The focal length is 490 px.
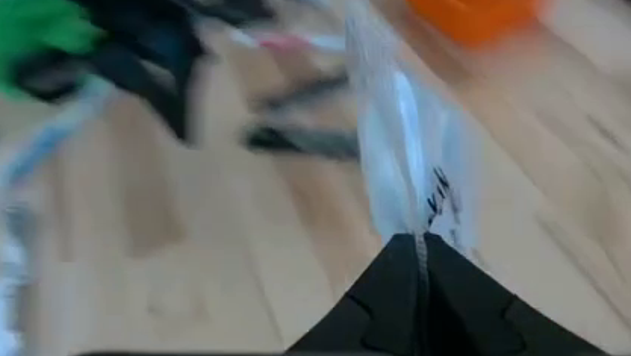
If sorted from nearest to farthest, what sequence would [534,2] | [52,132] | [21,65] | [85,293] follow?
1. [21,65]
2. [85,293]
3. [534,2]
4. [52,132]

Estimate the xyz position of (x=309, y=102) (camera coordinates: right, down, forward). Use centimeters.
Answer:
(-0.5, -7.3, 47.9)

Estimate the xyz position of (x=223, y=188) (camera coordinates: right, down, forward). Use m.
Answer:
(-0.077, 0.009, 0.430)

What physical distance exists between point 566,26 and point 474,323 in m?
0.506

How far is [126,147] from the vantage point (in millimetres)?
487

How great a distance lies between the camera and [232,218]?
409mm

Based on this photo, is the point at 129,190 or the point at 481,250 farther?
the point at 129,190

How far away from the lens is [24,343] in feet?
1.231

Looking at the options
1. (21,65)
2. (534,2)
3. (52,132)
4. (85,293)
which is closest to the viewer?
(21,65)

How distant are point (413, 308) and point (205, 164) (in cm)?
39.9

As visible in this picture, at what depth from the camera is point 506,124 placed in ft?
1.355

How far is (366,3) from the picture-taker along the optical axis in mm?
564

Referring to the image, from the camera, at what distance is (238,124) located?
1.566 ft

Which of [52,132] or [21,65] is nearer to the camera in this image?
[21,65]

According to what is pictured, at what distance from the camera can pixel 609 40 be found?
1.483ft

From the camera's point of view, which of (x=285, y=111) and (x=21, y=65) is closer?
(x=21, y=65)

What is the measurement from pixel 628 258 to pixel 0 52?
658 millimetres

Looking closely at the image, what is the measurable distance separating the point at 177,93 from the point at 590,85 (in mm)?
352

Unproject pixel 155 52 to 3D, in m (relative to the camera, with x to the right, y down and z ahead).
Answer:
(-0.107, -0.085, 0.344)

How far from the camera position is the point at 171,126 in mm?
346

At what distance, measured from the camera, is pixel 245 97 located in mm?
499

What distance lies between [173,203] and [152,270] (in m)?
0.063

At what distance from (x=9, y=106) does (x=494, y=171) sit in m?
0.505
